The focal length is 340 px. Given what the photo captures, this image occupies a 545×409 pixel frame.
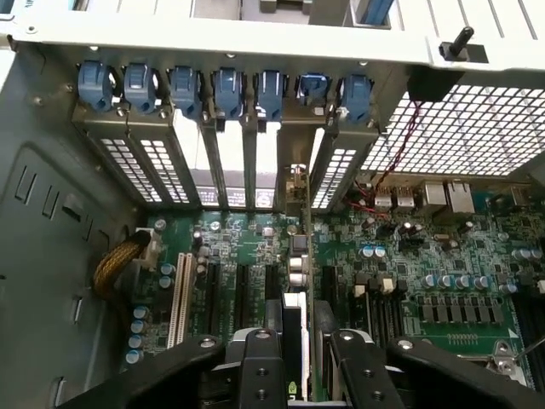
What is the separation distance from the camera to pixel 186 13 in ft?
1.21

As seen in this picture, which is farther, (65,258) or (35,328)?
(65,258)

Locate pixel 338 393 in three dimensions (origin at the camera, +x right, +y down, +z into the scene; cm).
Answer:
(1.8, 4.9, 8.9)

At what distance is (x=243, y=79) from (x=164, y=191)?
107 millimetres

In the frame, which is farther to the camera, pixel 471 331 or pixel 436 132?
pixel 471 331

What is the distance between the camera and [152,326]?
0.739 feet

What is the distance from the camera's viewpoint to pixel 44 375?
5.92 inches

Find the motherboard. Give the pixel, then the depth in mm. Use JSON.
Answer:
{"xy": [443, 256], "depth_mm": 257}

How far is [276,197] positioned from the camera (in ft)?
0.80

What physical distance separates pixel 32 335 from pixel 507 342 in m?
0.29

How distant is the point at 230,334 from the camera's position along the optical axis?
22.7 cm

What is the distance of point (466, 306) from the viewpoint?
239 millimetres

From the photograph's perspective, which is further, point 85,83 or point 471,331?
point 471,331

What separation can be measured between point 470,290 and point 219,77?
0.23 m

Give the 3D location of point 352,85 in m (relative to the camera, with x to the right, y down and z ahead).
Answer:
(0.036, -0.056, 0.151)

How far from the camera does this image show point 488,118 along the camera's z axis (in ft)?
0.59

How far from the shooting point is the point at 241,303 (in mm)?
234

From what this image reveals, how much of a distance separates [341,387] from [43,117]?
0.15 m
